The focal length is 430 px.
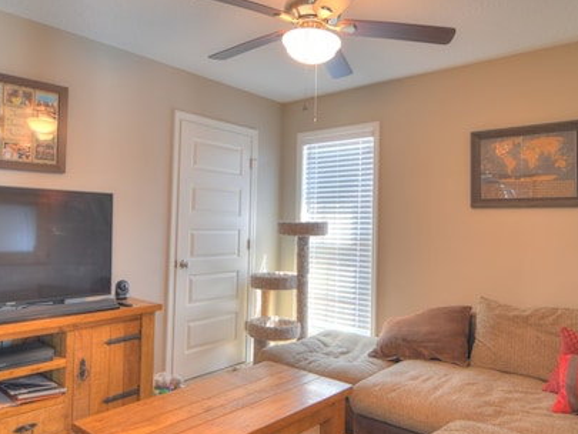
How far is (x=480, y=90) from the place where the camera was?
3.21 m

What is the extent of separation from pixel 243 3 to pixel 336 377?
2082mm

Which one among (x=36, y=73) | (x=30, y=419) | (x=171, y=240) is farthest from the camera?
(x=171, y=240)

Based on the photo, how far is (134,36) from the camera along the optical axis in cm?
303

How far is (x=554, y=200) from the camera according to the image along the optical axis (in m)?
2.84

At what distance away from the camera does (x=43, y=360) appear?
250 centimetres

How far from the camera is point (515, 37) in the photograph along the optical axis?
2.79 m

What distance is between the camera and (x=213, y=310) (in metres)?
3.84

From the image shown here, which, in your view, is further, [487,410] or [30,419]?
[30,419]

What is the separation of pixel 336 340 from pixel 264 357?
0.60m

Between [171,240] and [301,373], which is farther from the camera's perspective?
[171,240]

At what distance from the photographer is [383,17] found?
2587mm

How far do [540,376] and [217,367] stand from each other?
2.57m

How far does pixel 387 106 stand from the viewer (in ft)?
12.2

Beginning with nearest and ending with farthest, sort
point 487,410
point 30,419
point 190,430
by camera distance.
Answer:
point 190,430, point 487,410, point 30,419

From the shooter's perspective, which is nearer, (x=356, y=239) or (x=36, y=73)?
(x=36, y=73)

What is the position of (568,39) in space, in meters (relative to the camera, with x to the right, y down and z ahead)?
(1.83, -1.16, 2.78)

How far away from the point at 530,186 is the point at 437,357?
1.35m

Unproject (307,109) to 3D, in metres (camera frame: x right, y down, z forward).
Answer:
(0.19, -1.06, 4.32)

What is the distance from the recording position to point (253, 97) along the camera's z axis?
424cm

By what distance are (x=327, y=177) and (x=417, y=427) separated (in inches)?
97.9

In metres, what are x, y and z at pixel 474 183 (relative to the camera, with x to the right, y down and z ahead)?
(1.39, -0.25, 3.19)

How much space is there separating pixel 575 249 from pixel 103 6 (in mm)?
3301
